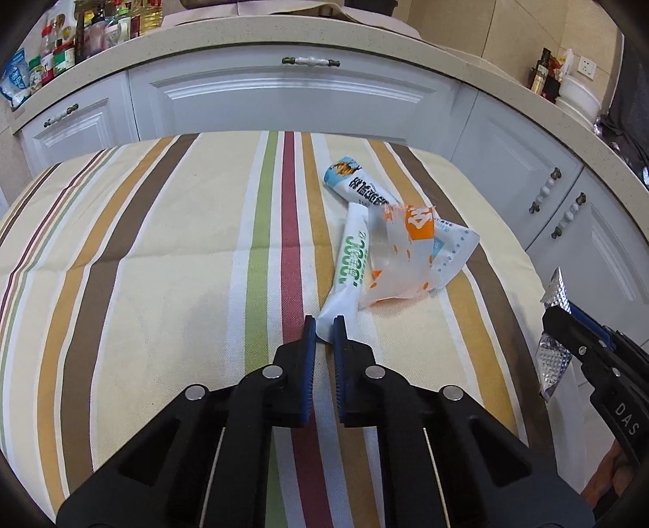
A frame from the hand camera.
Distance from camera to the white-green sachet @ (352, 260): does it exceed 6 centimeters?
Yes
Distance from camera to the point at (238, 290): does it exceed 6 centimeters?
Yes
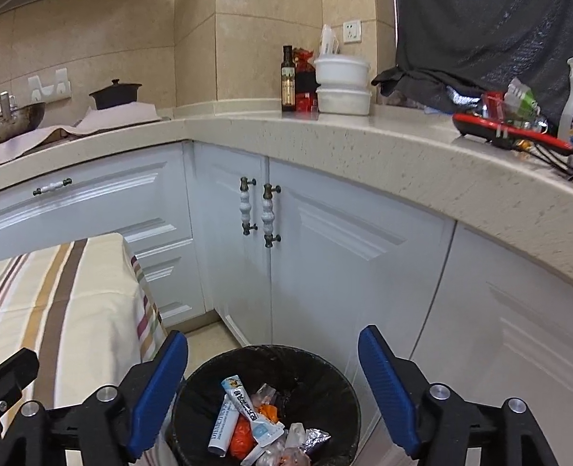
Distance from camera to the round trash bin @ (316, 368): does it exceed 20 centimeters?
Yes
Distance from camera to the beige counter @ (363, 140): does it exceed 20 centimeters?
Yes
